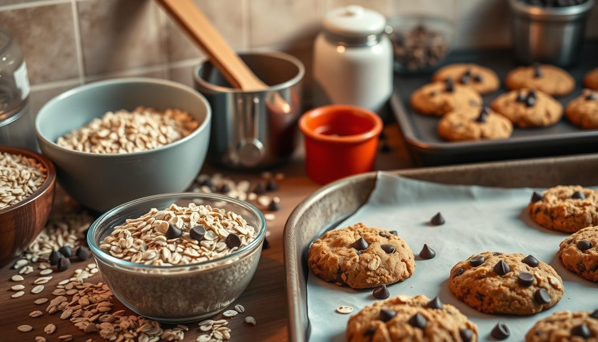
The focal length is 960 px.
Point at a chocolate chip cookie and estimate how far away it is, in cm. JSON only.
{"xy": [505, 284], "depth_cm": 79.3}
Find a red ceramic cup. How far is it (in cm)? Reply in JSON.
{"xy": [340, 141], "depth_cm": 95.8}
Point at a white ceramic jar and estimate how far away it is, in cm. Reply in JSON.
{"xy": [354, 58], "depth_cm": 103.2}
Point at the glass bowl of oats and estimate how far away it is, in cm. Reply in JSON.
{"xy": [178, 253], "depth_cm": 78.3}
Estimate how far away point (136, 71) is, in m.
1.04
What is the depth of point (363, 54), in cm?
103.2
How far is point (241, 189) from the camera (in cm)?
98.6
